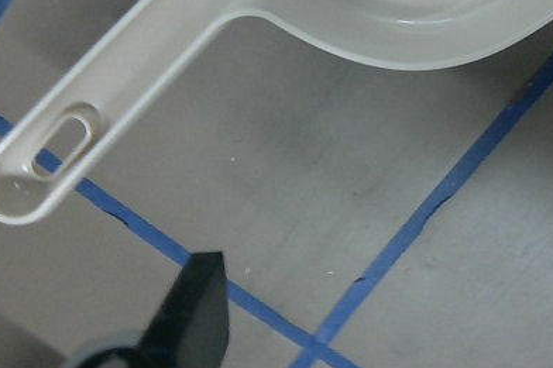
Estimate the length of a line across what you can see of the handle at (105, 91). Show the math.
Real span ≈ 3.0 cm
Opposite edges: (77, 65), (134, 119)
Apparent span = √((134 - 77)² + (119 - 65)²) = 79 px
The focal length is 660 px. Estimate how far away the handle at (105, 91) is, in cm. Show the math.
Depth = focal length × real span / apparent span = 660 × 3.0 / 79 = 25.1 cm
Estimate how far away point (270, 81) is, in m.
0.34
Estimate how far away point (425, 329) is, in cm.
36.6
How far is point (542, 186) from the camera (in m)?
0.34
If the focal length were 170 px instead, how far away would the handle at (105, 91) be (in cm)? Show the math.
Depth = focal length × real span / apparent span = 170 × 3.0 / 79 = 6.5 cm
